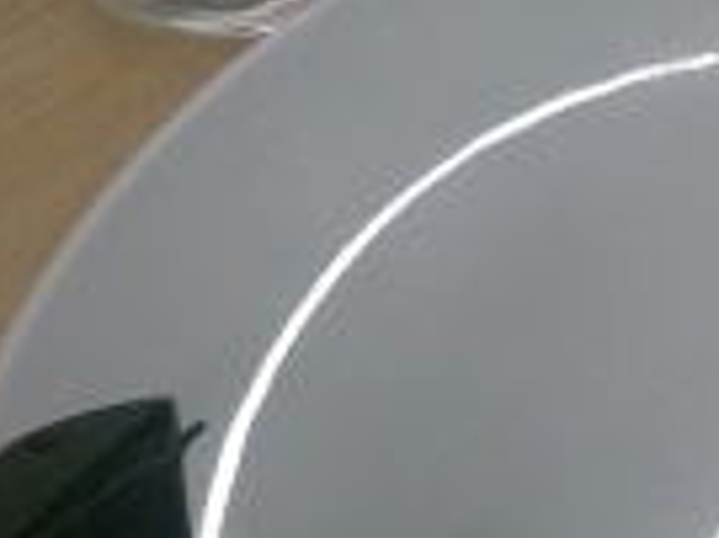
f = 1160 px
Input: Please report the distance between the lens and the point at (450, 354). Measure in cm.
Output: 14.1 centimetres
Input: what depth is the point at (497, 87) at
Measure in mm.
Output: 159 millimetres
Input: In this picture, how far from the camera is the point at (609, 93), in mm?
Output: 157 millimetres
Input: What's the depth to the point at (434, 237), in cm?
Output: 15.1 centimetres
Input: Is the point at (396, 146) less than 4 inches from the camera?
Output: nope
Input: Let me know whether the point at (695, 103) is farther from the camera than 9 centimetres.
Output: yep
